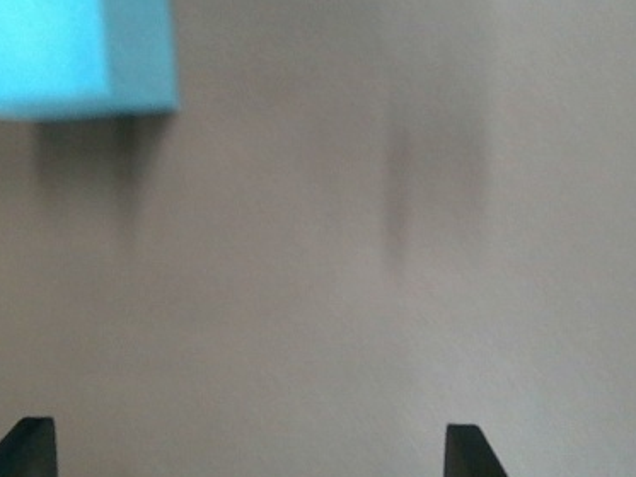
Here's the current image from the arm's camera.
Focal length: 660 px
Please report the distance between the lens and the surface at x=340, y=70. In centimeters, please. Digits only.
22.8
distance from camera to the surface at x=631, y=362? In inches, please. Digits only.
9.0
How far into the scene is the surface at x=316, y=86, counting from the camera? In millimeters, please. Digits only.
229
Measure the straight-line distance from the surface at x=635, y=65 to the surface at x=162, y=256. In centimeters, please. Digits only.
17.5
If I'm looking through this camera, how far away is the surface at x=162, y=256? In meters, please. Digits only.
0.244
